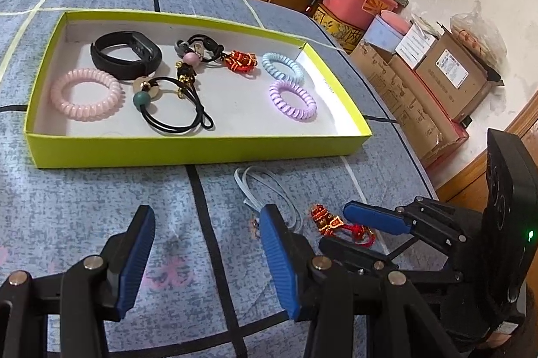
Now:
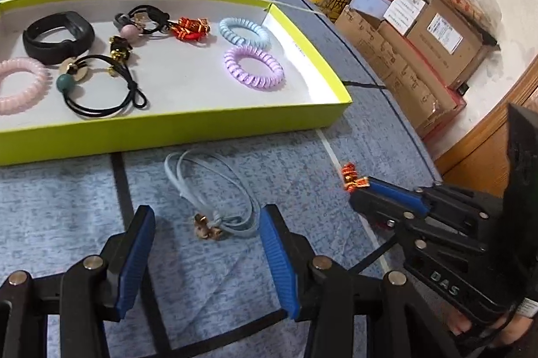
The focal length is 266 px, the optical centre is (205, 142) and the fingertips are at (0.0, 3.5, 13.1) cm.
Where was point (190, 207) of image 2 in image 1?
[250, 213]
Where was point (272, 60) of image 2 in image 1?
[306, 95]
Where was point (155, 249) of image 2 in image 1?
[226, 245]
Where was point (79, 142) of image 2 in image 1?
[159, 153]
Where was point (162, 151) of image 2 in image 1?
[228, 166]
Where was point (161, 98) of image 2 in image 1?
[222, 121]
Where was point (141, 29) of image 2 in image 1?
[200, 57]
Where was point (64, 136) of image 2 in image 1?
[147, 147]
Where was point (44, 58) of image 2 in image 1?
[118, 74]
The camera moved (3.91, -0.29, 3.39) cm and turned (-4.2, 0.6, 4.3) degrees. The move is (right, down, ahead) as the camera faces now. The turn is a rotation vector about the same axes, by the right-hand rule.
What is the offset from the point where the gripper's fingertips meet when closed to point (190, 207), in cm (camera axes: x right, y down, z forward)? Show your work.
Same point in image 1: (250, 213)
Lens distortion: small
With the camera's turn undone = (250, 213) rotated by (4.2, -0.6, -4.3) degrees = (251, 189)
Disparity in x = 251 - 190 = 61 px
Pixels from centre = 251 - 205 = 46 px
Depth = (focal length · move right - pixels from centre · move ahead) / disparity = (266 · 3.91 - 46 · 3.39) / 61 = (1040.06 - 155.94) / 61 = 884.12 / 61 = 14.5 cm
Right of the camera = (x - centre x) · depth / focal length = (190 - 205) · 14.5 / 266 = -0.8 cm
Down from the camera = (y - centre y) · depth / focal length = (207 - 142) · 14.5 / 266 = 3.5 cm
From the fingertips = (right, down, depth) - fingertips = (-0.8, 3.5, 14.5) - (0.0, 3.5, 13.1) = (-0.8, 0.0, 1.4) cm
Would closing now pinch that exact spot? maybe
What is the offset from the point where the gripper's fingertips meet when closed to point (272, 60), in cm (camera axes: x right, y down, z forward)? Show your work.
Same point in image 1: (306, 95)
Lens distortion: too large to triangulate
Estimated depth ≈ 22.6 cm
Right of the camera ≈ 6.0 cm
Down from the camera ≈ -7.4 cm
From the fingertips = (right, down, depth) - fingertips = (6.0, -7.4, 22.6) - (0.0, 3.5, 13.1) = (6.0, -10.9, 9.5) cm
Would closing now pinch that exact spot? no
